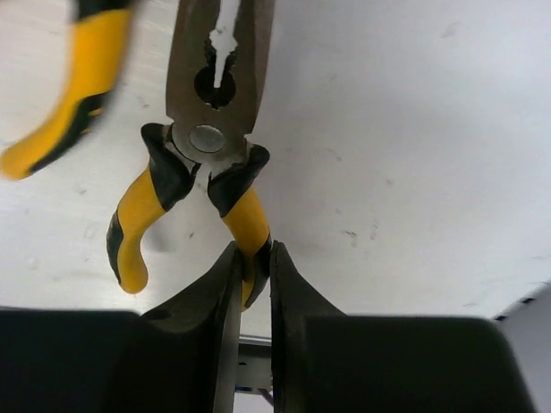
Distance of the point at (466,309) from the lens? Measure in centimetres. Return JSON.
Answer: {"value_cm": 25.0}
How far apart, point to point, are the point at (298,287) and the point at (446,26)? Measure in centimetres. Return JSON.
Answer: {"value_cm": 9.5}
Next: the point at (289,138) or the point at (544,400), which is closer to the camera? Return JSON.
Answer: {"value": "point at (289,138)"}
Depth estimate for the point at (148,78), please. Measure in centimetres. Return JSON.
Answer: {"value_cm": 12.1}
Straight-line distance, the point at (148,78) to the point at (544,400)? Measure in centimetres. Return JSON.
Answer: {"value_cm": 36.8}
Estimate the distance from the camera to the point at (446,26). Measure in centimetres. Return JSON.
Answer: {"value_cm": 11.2}
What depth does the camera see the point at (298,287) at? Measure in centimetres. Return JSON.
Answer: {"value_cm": 9.4}
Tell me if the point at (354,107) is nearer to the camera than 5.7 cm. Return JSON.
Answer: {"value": false}
